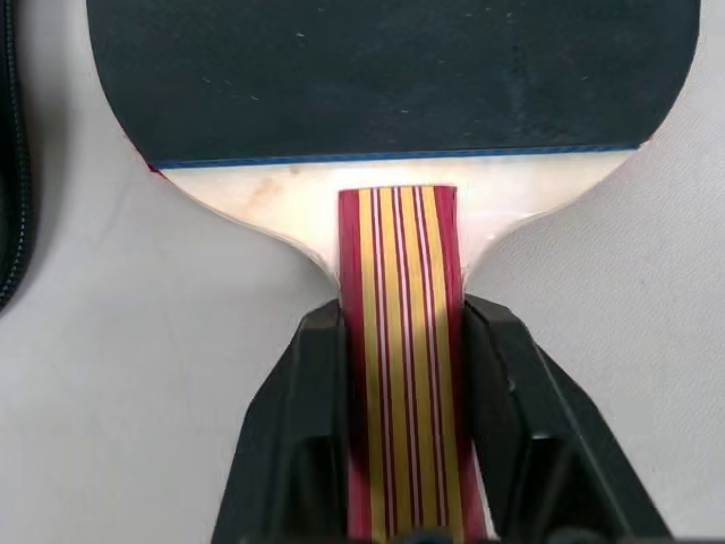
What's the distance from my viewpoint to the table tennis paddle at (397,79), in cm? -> About 10.2 cm
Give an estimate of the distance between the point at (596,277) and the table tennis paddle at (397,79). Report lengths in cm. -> About 7.4 cm
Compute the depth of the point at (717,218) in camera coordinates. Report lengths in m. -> About 0.122 m
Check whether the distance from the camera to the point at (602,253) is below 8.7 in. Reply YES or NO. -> YES
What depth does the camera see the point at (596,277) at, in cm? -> About 12.0 cm
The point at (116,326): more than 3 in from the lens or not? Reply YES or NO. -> YES
